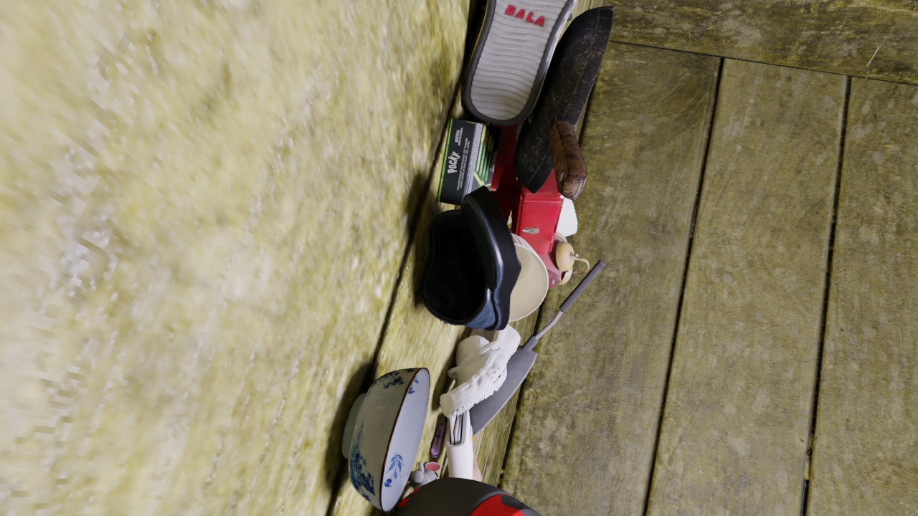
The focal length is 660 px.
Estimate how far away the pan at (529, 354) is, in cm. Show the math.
Edge pixels: (601, 260), (472, 428)
True span ~ 33.9 cm
Span in the image = sqrt((601 - 472)**2 + (428 - 260)**2) = 212 px
Depth = focal length * true span / span in the image = 660 * 33.9 / 212 = 105.5 cm
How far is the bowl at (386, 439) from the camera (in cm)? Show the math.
Edge pixels: (420, 367), (382, 511)
True span ~ 11.8 cm
Span in the image = sqrt((420 - 382)**2 + (511 - 367)**2) = 149 px
Depth = focal length * true span / span in the image = 660 * 11.8 / 149 = 52.3 cm
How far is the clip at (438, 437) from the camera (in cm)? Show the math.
Edge pixels: (443, 416), (432, 458)
True span ~ 6.1 cm
Span in the image = sqrt((443 - 432)**2 + (458 - 416)**2) = 43 px
Depth = focal length * true span / span in the image = 660 * 6.1 / 43 = 93.6 cm
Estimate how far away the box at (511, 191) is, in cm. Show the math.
Edge pixels: (500, 134), (553, 244)
True span ~ 16.0 cm
Span in the image = sqrt((553 - 500)**2 + (244 - 134)**2) = 122 px
Depth = focal length * true span / span in the image = 660 * 16.0 / 122 = 86.6 cm
